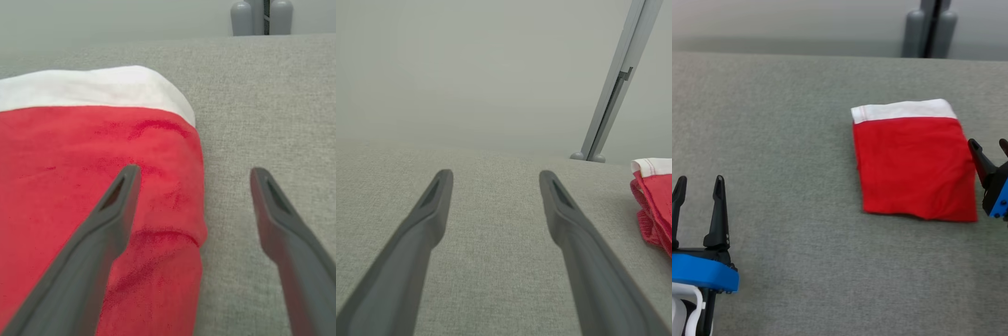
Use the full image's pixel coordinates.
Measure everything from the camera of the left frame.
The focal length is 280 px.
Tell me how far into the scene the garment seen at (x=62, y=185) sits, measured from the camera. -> roughly 0.152 m
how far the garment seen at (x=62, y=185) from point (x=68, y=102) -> roughly 0.046 m
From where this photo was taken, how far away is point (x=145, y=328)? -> roughly 0.113 m
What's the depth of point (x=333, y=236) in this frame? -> roughly 0.139 m
